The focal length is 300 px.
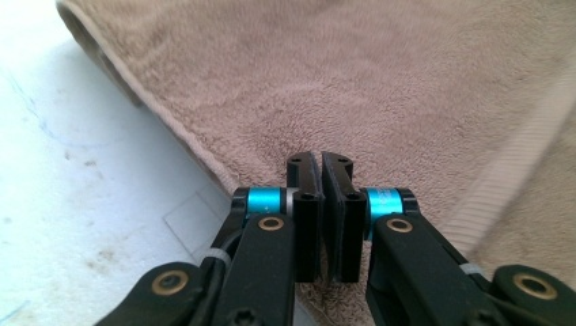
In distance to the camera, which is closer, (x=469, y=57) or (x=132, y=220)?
(x=132, y=220)

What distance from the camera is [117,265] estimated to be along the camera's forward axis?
12.6cm

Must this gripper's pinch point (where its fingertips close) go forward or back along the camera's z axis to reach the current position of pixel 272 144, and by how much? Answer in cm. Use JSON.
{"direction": "forward", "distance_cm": 4.7}

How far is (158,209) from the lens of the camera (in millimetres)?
141

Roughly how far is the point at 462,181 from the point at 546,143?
6.7 centimetres

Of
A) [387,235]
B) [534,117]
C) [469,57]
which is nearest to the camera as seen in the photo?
[387,235]

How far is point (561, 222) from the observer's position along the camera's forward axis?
0.147 metres

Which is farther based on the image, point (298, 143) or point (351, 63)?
point (351, 63)

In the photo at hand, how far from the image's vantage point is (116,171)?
0.152 m

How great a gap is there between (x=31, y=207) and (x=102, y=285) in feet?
0.188

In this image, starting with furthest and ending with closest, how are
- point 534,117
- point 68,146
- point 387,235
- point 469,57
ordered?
point 469,57 > point 534,117 > point 68,146 > point 387,235

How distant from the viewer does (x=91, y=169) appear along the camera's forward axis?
152 mm

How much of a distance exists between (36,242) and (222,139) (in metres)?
0.095

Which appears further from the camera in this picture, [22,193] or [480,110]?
[480,110]

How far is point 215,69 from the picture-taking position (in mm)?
185

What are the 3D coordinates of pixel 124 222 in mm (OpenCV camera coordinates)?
(-76, 27, 137)

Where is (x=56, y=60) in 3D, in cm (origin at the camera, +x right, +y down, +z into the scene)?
(-15.9, -7.0, 20.0)

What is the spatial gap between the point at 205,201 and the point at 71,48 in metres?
0.166

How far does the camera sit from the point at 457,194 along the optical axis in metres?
0.152

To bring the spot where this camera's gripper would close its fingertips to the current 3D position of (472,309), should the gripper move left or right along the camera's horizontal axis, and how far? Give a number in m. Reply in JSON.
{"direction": "right", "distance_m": 0.021}

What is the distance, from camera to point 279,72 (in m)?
0.194

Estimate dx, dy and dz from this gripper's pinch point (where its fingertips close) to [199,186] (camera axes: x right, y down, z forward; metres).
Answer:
(-0.054, 0.004, 0.034)

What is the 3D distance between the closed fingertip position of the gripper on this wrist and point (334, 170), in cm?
2.0

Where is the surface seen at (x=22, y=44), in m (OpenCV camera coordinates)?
(-0.189, -0.085, 0.209)

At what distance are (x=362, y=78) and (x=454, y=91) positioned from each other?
62 millimetres

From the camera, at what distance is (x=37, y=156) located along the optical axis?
0.156m

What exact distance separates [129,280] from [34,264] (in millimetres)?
42
